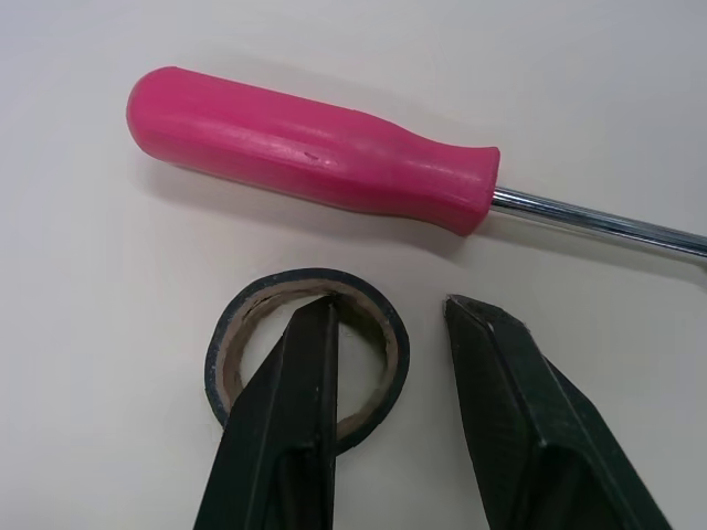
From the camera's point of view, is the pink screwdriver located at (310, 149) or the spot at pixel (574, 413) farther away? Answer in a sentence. Between the spot at pixel (574, 413) and the pink screwdriver located at (310, 149), the one lying at greater depth is the pink screwdriver located at (310, 149).
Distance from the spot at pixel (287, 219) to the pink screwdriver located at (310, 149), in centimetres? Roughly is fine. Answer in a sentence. The segment joining the pink screwdriver located at (310, 149) and the spot at pixel (287, 219) has a length of 2 cm.
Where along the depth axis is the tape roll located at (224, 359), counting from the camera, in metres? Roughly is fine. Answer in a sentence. The tape roll located at (224, 359) is at a depth of 0.09 m.
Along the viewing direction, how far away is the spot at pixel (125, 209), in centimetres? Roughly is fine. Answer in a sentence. Seen from the camera, the spot at pixel (125, 209) lies at a depth of 11 cm.
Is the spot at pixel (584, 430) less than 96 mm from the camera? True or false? true
